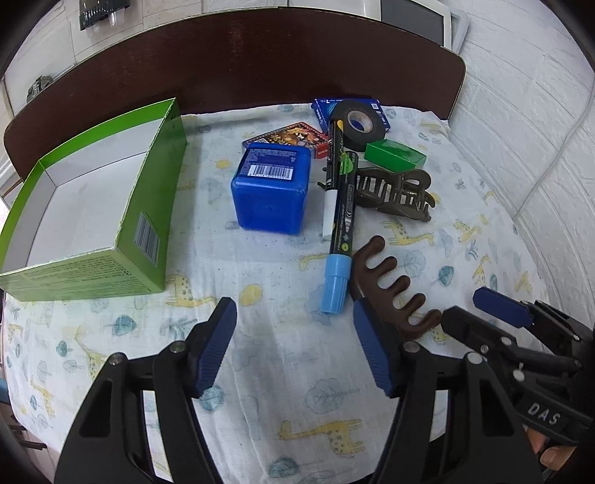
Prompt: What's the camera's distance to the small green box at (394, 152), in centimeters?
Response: approx. 21.2 centimeters

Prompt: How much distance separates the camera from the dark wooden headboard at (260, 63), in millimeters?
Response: approx. 212 millimeters

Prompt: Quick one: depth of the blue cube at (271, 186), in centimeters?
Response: approx. 14.4 centimeters

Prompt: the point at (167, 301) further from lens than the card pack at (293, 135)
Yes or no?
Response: no

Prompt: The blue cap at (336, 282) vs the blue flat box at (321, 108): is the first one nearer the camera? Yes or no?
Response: yes

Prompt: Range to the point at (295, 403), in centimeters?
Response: approx. 11.9 centimeters

